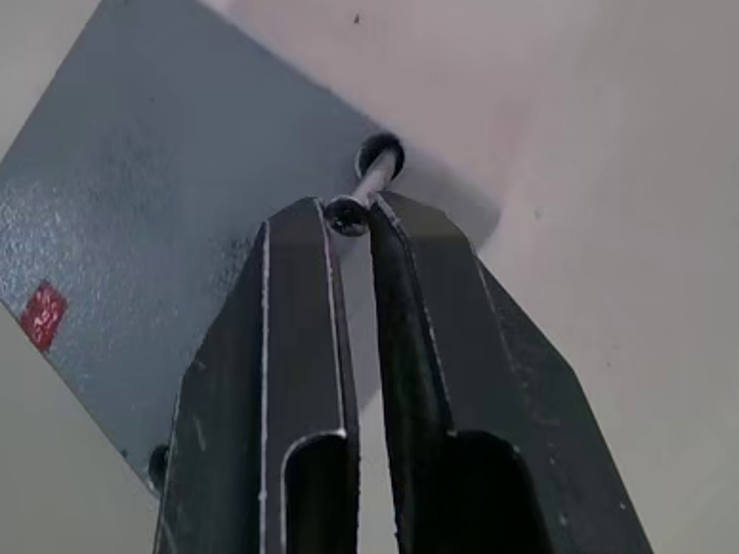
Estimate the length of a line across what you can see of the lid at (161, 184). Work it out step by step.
Real size ~ 6.8 cm
Edge pixels: (43, 353), (260, 44)
Apparent size = sqrt((260 - 43)**2 + (353 - 44)**2) = 378 px
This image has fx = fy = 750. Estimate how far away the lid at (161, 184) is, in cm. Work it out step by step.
Depth = focal length * real size / apparent size = 750 * 6.8 / 378 = 13.5 cm
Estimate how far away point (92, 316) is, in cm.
13.0
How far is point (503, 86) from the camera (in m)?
0.169
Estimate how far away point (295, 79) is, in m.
0.124
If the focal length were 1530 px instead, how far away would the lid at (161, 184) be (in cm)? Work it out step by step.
Depth = focal length * real size / apparent size = 1530 * 6.8 / 378 = 27.5 cm
